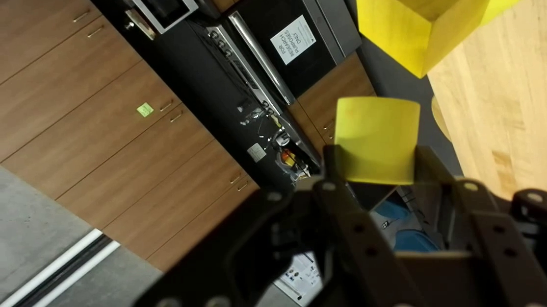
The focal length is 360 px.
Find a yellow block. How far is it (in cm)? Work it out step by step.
Position in the image: (376, 133)
Edge pixels: (372, 183), (379, 97)
Apparent span = √((379 - 372)² + (183 - 97)²) = 86 px
Actual span ≈ 3.7 cm
Distance from the camera = focal length × actual span / apparent span = 360 × 3.7 / 86 = 15.5 cm
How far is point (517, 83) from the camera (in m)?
0.33
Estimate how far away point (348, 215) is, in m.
0.10
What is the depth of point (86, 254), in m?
2.66
